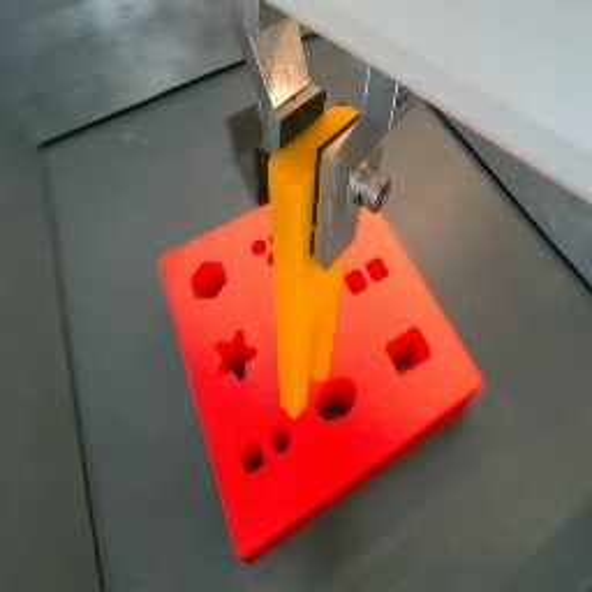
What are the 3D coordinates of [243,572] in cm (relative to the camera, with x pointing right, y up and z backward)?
(-3.8, -17.2, -30.1)

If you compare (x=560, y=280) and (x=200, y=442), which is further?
(x=560, y=280)

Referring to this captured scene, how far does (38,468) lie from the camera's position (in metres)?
0.30

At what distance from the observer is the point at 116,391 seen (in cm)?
36.8

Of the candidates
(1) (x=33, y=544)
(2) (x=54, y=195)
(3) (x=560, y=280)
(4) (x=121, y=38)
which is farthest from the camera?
(4) (x=121, y=38)

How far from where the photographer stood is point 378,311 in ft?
1.12

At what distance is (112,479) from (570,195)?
53.9 cm

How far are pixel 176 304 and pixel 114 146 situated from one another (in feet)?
0.90

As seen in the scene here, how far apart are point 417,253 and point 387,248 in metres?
0.08

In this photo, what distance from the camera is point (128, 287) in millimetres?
418

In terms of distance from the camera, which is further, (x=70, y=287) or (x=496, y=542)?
(x=70, y=287)

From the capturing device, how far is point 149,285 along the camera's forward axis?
1.376 ft

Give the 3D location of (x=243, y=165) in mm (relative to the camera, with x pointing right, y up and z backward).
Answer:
(-61, 135, -487)

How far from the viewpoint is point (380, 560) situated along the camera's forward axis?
30.2 centimetres

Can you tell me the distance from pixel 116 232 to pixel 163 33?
0.860 feet

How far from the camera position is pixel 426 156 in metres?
0.49

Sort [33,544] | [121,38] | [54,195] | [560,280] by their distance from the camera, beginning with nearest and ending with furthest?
[33,544], [560,280], [54,195], [121,38]

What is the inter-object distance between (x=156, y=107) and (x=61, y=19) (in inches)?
5.79

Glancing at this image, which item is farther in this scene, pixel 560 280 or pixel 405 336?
pixel 560 280

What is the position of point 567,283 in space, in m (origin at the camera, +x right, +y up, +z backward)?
(0.316, 0.013, -0.406)

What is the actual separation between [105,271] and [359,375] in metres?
0.31

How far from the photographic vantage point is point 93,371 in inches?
14.86

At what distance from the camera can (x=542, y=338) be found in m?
0.38
